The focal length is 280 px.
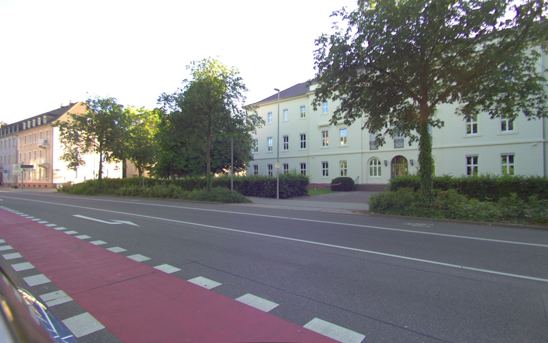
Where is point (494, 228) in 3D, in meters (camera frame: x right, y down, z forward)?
(7.03, 1.75, 8.90)

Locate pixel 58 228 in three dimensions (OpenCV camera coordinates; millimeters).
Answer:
(-6294, 1688, 8495)

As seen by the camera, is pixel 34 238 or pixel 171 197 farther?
pixel 171 197

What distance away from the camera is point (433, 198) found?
11550 millimetres

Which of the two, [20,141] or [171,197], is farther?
[20,141]

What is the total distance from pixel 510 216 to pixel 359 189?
2162 cm

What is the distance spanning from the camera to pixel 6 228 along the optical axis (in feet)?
28.3

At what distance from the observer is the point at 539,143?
24.1 meters

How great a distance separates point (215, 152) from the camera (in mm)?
33509

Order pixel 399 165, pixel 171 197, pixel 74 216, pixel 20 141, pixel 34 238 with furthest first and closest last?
1. pixel 20 141
2. pixel 399 165
3. pixel 171 197
4. pixel 74 216
5. pixel 34 238

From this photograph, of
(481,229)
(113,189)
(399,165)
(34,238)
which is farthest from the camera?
(399,165)

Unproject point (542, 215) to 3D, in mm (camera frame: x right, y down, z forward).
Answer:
(8776, 1408, 9177)

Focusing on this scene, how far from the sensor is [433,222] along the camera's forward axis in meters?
10.1

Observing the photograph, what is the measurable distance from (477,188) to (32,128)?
247 feet

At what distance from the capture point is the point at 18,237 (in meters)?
7.36

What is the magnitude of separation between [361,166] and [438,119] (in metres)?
21.5

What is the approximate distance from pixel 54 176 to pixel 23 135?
1738cm

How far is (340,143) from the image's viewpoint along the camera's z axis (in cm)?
3645

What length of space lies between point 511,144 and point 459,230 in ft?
76.9

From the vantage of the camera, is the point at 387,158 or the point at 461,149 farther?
the point at 387,158

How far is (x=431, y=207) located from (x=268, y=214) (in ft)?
21.7

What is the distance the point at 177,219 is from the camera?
1059 centimetres

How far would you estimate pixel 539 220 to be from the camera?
9.42 meters
